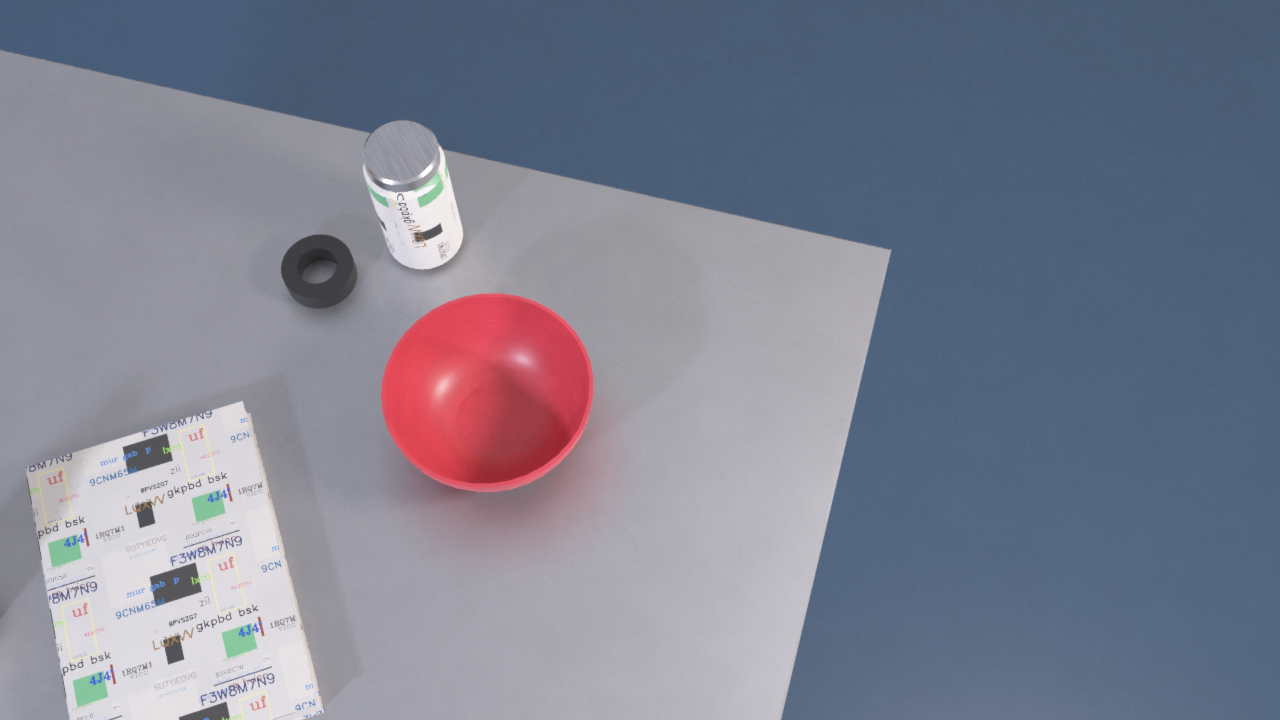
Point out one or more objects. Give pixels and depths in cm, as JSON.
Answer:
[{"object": "jar", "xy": [412, 194], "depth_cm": 117.2}]

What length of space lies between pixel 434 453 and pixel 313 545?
0.113 metres

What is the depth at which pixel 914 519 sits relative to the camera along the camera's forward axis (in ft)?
6.918

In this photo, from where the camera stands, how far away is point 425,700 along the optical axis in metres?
1.128

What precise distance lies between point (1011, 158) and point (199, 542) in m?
1.540

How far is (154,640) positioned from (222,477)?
12.9 cm

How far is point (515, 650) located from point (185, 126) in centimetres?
54.4

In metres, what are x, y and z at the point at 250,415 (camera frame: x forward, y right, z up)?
(1.224, -0.303, -0.043)

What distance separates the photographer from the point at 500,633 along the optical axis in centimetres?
114.8

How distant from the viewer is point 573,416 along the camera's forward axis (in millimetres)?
1191

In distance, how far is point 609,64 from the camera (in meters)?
2.432

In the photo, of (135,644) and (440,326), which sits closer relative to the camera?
(135,644)

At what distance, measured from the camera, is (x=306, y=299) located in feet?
4.105

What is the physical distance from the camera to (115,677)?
3.659ft

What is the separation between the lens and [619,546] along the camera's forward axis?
1174 millimetres

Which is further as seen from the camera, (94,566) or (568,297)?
(568,297)

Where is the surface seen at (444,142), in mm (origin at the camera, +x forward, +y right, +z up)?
(2378, -296, 329)

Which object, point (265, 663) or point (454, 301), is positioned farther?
point (454, 301)
